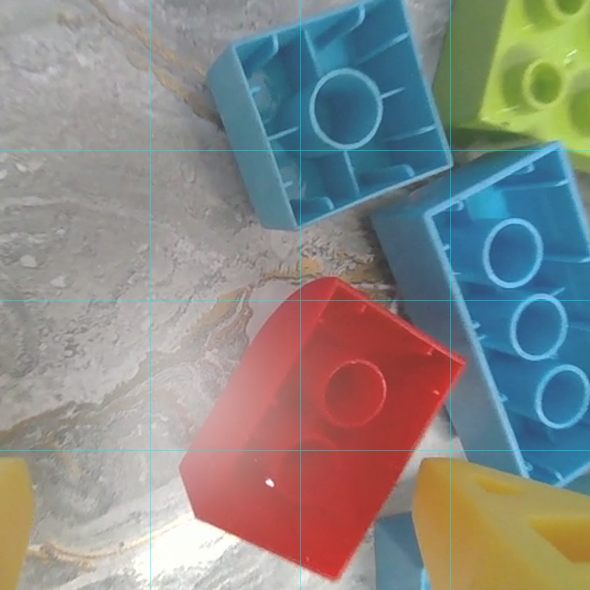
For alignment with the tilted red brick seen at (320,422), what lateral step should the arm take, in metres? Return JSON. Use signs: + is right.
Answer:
{"right_m": 0.018}
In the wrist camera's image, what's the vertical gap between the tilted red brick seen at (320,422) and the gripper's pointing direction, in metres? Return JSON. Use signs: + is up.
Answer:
{"up_m": 0.005}
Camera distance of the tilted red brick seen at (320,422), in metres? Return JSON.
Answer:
{"value_m": 0.100}
